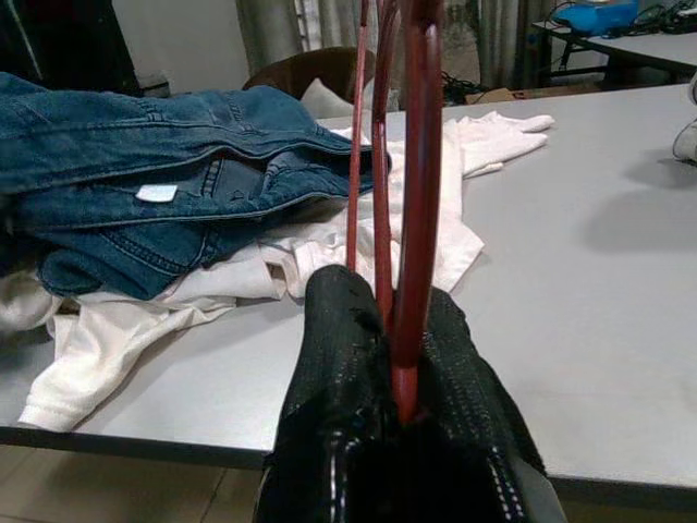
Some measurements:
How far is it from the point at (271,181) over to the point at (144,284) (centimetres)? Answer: About 12 centimeters
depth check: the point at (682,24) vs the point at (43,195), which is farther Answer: The point at (682,24)
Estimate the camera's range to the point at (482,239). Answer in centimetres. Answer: About 35 centimeters
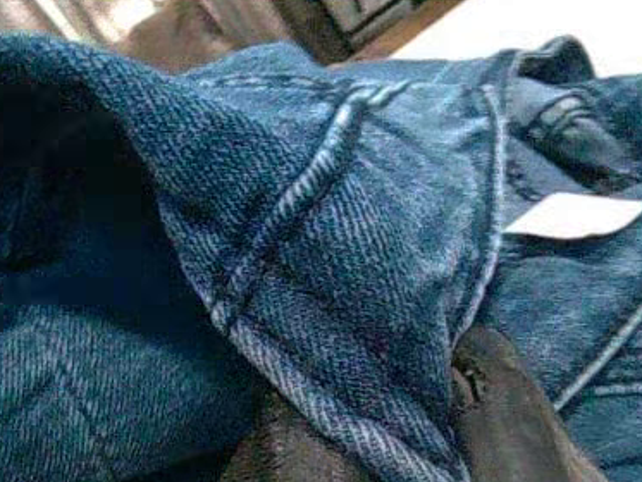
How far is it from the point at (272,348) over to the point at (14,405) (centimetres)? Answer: About 4 centimeters
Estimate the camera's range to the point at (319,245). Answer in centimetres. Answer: About 7 centimeters
